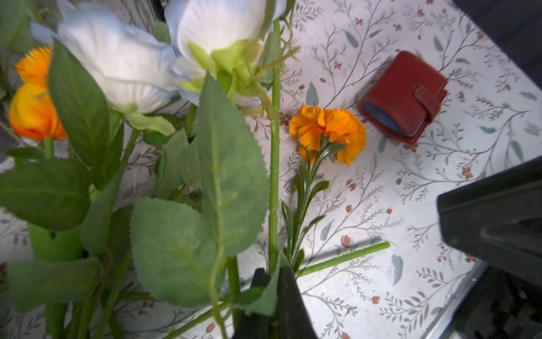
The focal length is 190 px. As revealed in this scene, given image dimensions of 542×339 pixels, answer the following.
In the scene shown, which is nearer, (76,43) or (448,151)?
(76,43)

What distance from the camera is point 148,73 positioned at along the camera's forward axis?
0.128 m

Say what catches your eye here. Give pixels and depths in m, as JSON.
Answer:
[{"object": "red wallet", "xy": [403, 93], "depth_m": 0.219}]

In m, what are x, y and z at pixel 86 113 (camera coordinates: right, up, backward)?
(-0.112, 0.032, -0.115)

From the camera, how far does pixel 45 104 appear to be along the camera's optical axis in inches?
5.13

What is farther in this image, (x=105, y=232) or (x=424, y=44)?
(x=424, y=44)

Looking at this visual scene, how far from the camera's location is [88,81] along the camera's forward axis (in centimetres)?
11.4

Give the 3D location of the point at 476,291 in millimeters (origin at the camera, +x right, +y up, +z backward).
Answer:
(213, -118, -195)

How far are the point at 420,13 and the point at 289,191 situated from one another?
343 mm

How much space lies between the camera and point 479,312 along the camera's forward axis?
185 millimetres

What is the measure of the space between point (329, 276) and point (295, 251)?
0.146ft

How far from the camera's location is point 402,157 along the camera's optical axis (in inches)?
8.98

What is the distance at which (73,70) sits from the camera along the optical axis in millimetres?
109

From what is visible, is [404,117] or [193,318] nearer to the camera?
[193,318]

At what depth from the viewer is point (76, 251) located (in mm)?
121

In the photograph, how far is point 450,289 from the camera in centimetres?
19.6

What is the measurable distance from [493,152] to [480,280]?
0.154m

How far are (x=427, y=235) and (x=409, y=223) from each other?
0.023 m
